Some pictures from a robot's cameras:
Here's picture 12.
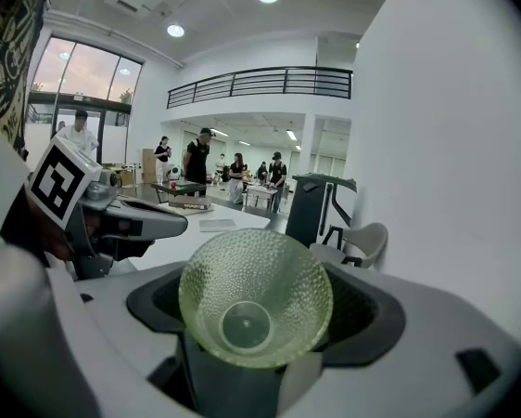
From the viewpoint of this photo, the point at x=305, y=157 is 2.75 metres away.
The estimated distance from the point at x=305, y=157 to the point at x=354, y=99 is 1.57 metres.
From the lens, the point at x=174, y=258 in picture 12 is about 0.42 metres away.
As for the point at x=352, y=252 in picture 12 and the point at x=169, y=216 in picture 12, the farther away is the point at x=352, y=252 in picture 12.
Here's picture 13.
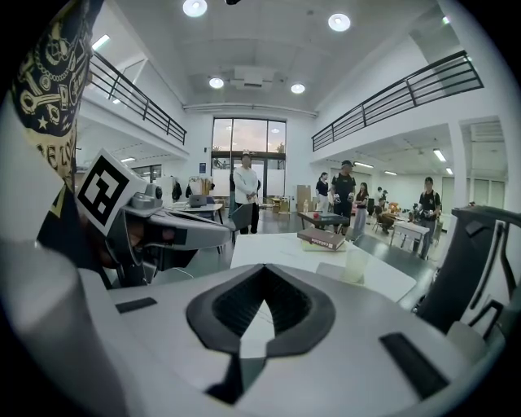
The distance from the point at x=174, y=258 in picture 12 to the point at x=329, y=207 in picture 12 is 1.35 metres.
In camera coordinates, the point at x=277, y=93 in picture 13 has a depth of 4.36 metres.
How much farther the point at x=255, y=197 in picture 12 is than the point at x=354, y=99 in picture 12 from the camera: 1.72 metres.
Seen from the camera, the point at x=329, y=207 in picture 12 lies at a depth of 1.33 metres.
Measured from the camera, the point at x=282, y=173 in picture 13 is 6.14 metres away.
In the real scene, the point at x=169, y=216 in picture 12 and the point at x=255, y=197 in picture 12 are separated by 3.55 metres, point to point.
